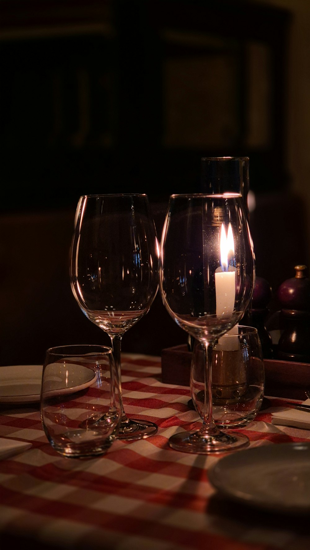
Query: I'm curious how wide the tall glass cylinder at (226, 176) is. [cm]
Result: roughly 5.9 cm
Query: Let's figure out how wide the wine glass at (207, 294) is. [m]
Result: roughly 0.080 m
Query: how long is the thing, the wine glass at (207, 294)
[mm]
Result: roughly 230 mm
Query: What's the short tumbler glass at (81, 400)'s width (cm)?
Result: roughly 7.0 cm
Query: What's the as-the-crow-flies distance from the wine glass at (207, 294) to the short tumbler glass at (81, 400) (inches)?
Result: roughly 5.7 in
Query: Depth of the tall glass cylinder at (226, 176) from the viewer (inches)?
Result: roughly 46.0 in
